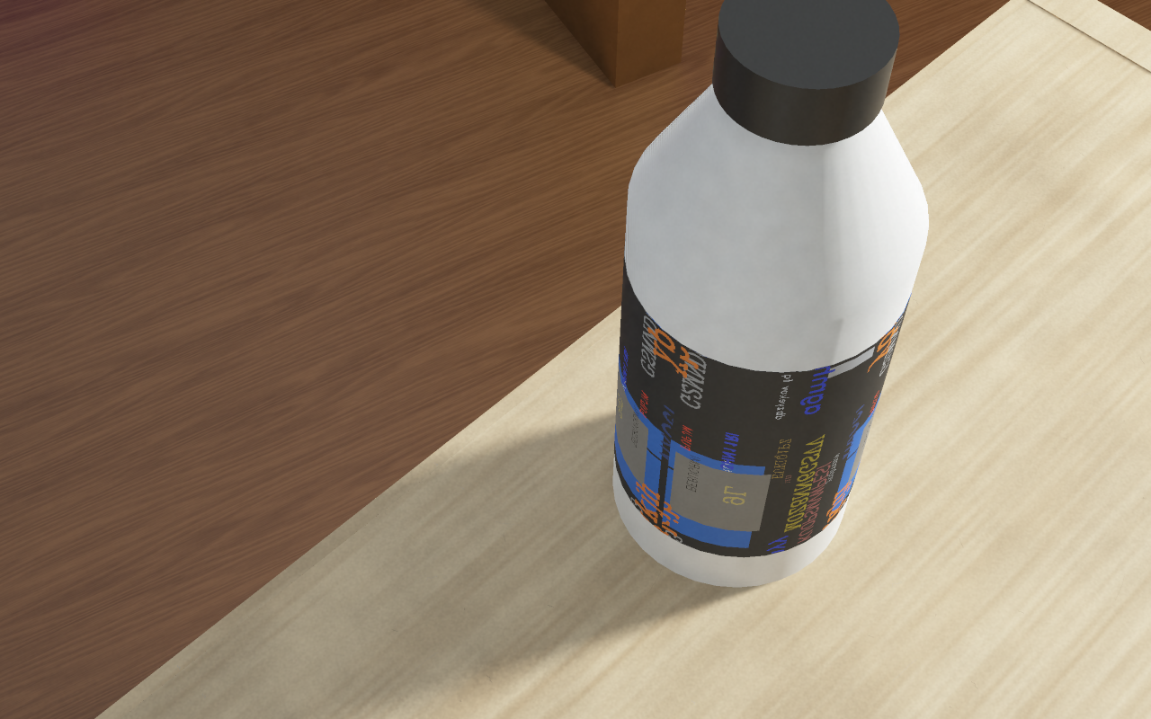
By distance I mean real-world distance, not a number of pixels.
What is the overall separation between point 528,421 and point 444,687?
0.074 metres

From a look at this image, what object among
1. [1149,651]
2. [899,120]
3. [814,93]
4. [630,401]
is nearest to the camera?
[814,93]

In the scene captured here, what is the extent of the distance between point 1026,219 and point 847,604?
0.134 meters

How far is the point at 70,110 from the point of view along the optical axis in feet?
7.103

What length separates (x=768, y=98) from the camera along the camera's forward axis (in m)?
0.245

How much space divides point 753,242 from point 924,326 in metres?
0.148

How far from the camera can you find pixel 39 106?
2169 mm

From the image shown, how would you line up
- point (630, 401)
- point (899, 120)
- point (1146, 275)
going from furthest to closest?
point (899, 120) > point (1146, 275) > point (630, 401)

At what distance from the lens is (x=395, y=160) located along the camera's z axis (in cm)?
211.2

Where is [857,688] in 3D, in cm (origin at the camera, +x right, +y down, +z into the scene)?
(6.3, 7.4, 33.8)

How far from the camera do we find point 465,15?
7.504 feet

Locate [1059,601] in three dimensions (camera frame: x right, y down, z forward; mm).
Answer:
(113, 57, 351)

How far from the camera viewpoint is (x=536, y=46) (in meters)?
2.249

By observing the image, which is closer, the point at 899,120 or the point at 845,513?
the point at 845,513

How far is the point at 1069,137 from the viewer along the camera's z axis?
1.437 feet

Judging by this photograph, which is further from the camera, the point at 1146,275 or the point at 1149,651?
the point at 1146,275

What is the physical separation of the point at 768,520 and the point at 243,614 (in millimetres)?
123

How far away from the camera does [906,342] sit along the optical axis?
0.394 metres

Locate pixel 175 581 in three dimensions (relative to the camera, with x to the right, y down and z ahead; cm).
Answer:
(-46.0, 25.5, 172.7)

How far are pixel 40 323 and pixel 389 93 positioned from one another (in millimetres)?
596

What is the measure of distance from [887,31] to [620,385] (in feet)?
0.353

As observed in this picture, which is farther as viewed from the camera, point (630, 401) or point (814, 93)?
point (630, 401)

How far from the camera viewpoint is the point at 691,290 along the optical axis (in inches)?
10.70
